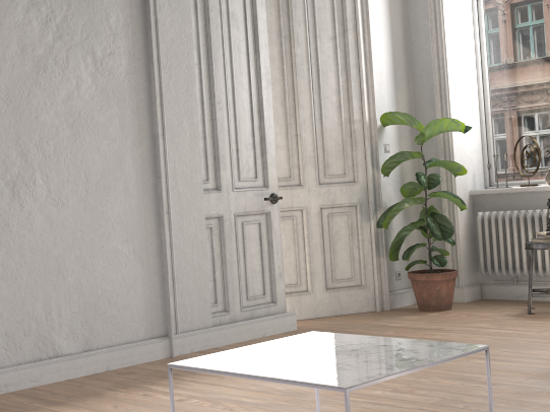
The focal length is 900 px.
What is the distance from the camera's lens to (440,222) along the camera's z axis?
731 cm

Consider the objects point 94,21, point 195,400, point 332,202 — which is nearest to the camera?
point 195,400

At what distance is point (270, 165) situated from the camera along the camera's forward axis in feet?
22.0

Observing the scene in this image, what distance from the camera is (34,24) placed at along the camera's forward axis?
205 inches

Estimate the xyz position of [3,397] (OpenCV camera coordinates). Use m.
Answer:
(-1.48, 1.05, 4.83)

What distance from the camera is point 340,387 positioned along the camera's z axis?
9.32 feet

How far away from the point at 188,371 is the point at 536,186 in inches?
143

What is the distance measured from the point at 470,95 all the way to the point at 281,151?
190 cm

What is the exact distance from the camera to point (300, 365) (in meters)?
3.22

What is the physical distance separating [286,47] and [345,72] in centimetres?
56

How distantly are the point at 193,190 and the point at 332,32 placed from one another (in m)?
2.15

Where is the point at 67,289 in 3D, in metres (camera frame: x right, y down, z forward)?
(-1.24, 0.50, 5.30)

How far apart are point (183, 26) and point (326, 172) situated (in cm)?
192

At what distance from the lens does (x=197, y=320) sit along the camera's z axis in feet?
19.9

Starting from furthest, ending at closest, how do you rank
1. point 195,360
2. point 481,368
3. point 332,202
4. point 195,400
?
point 332,202 > point 481,368 > point 195,400 > point 195,360

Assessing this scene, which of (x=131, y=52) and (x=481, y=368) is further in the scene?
(x=131, y=52)

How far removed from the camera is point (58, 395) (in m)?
4.82

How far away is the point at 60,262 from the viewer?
527 cm

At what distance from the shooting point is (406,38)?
316 inches

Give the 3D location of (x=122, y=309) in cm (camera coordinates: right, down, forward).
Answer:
(-96, 65, 560)

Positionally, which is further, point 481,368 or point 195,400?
point 481,368

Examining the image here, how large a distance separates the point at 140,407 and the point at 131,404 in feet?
0.31
